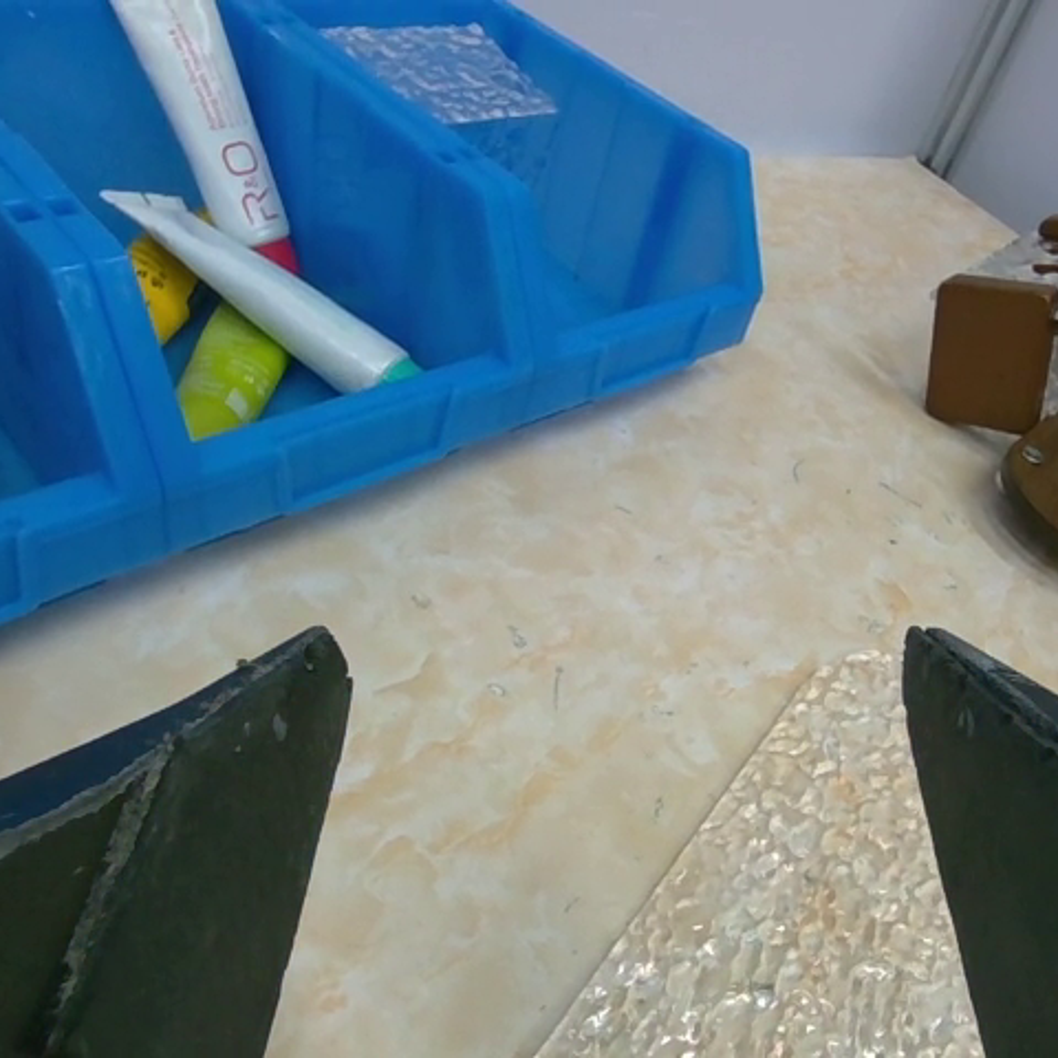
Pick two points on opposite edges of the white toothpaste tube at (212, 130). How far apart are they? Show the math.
Actual size ≈ 3.3 cm
Endpoints: (181, 145), (249, 114)
Size in the image = √((249 - 181)² + (145 - 114)²) = 75 px
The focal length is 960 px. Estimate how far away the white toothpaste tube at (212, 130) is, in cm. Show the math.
Depth = focal length × actual size / size in the image = 960 × 3.3 / 75 = 42.2 cm
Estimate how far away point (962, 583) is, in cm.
44.4
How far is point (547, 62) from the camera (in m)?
0.51
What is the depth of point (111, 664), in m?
0.30
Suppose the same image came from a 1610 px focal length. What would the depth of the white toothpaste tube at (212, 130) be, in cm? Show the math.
Depth = focal length × actual size / size in the image = 1610 × 3.3 / 75 = 70.8 cm
